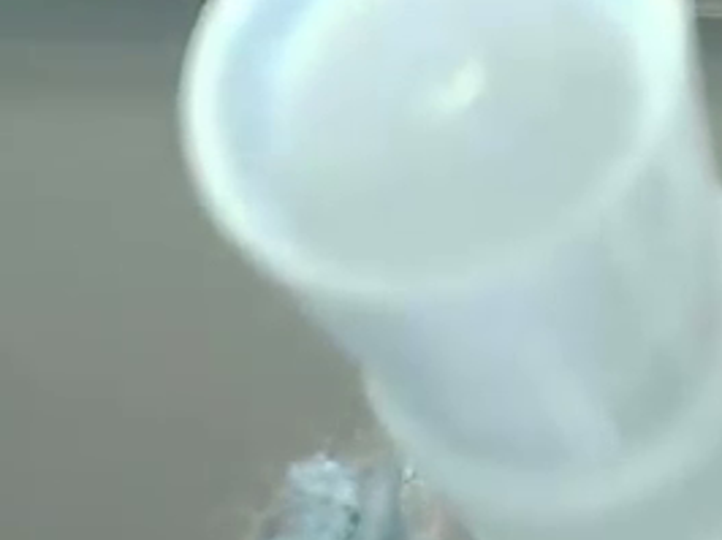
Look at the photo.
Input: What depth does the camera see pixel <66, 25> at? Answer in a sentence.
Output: From the lens, pixel <66, 25> is about 43.8 centimetres away.
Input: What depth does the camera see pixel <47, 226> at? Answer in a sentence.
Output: From the lens, pixel <47, 226> is about 45.2 centimetres away.
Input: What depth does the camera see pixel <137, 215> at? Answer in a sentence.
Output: From the lens, pixel <137, 215> is about 45.8 centimetres away.
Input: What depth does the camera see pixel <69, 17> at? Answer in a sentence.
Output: From the lens, pixel <69, 17> is about 43.7 centimetres away.
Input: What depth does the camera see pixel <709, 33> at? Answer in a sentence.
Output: From the lens, pixel <709, 33> is about 49.5 centimetres away.
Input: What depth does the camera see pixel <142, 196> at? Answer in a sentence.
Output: From the lens, pixel <142, 196> is about 45.7 centimetres away.
